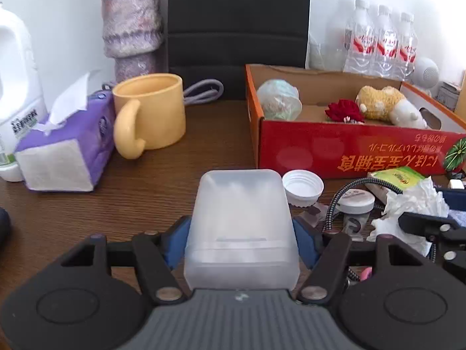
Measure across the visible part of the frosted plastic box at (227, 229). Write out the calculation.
Physical span ~ 5.5 cm
Opposite edges: (189, 229), (293, 229)
Span in pixels = 293 - 189 = 104 px
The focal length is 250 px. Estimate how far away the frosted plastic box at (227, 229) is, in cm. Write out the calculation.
Distance from the camera = focal length * physical span / span in pixels = 250 * 5.5 / 104 = 13.2 cm
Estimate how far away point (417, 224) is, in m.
0.14
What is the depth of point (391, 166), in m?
0.26
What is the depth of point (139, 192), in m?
0.24
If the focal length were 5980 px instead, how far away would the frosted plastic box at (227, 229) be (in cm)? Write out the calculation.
Distance from the camera = focal length * physical span / span in pixels = 5980 * 5.5 / 104 = 316.2 cm
